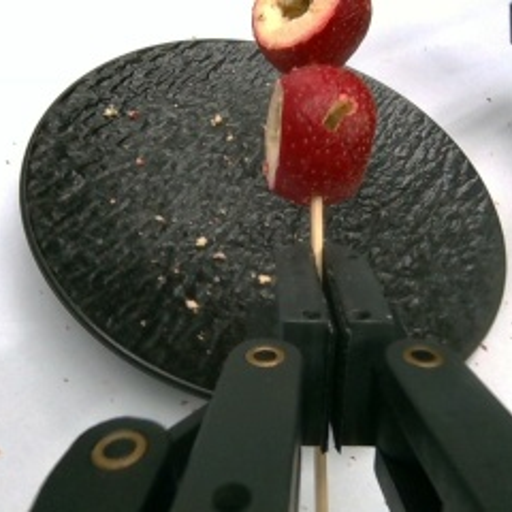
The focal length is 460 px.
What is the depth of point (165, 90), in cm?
23.0
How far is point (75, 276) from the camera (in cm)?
15.5
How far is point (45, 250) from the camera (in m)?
0.156
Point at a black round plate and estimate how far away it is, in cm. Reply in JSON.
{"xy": [141, 176], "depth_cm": 19.9}
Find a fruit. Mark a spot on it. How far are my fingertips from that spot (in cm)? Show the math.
Where the fingertips would meet: pixel (308, 286), depth ≈ 11.4 cm
Fruit: pixel (308, 30), depth ≈ 9.7 cm
Ahead = object depth - fingertip depth = 9.7 - 11.4 = -1.7 cm
Right of the fingertips ≈ -0.1 cm
Down from the fingertips ≈ -5.5 cm
Straight-line distance = √(ahead² + right² + down²) = √((-1.7)² + (-0.1)² + (-5.5)²) = 5.8 cm
